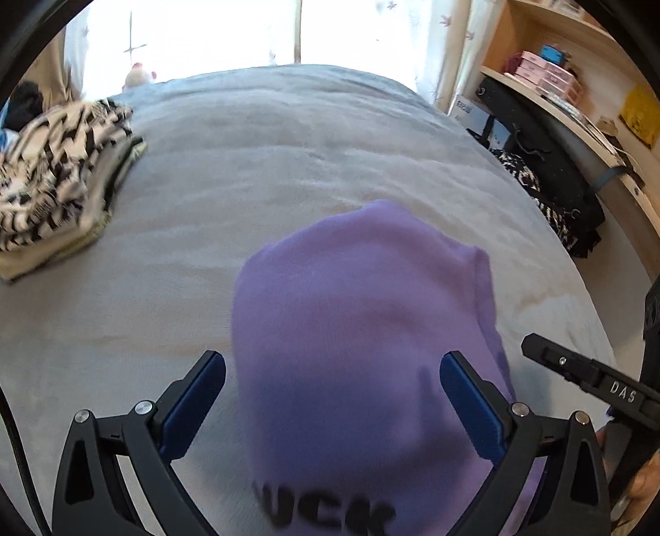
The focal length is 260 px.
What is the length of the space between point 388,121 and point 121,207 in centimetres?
57.2

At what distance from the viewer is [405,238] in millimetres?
172

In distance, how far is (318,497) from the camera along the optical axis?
83mm

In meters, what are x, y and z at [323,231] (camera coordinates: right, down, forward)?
(-0.004, -0.023, 0.160)

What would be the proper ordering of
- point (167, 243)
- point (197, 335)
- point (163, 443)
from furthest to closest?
1. point (167, 243)
2. point (197, 335)
3. point (163, 443)

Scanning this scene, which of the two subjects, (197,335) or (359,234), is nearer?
(359,234)

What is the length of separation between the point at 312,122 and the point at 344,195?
23.6 cm

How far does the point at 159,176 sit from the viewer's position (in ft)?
1.02

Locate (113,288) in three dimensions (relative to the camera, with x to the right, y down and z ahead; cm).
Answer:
(-22.7, 1.8, 19.8)

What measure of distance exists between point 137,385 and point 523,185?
107.3cm

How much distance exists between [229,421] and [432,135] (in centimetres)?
67.7

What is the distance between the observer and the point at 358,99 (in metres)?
0.59

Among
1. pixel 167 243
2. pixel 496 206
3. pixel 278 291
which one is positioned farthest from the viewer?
pixel 496 206

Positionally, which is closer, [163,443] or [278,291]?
[163,443]

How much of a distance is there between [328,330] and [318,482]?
0.08 meters

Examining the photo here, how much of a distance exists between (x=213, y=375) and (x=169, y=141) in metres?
0.47

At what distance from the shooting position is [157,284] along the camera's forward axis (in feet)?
0.70

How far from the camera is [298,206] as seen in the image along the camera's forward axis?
12.19 inches

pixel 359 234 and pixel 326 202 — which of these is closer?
pixel 359 234

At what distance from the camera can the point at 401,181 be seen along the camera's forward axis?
1.280 feet

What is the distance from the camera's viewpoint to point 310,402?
10.6cm

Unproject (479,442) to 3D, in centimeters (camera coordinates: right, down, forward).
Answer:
(5.0, 5.8, 6.1)

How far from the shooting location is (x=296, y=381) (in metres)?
0.11
